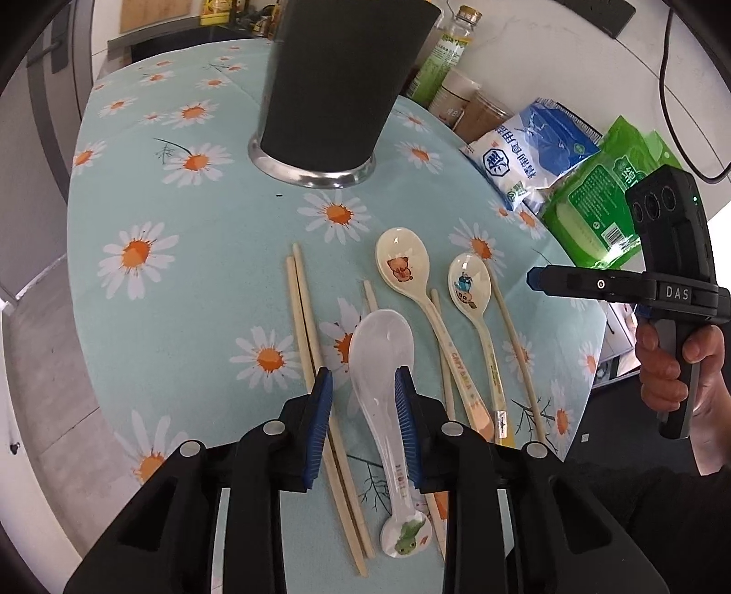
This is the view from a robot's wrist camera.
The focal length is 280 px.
- How far into the scene is the spot at pixel x=325, y=133, counting from the camera in mm? No need to be exact.
- 173 millimetres
- What's the range from the camera to the spot at pixel x=392, y=255 in mm? No need to be exact.
- 191 millimetres
- So is the spot at pixel x=234, y=366 further from the camera than 230 millimetres, would you say? Return a boolean.
- false
- Tell me the distance from the camera to the spot at pixel x=282, y=370. Report lengths in mm. No need to be exact.
- 141 millimetres
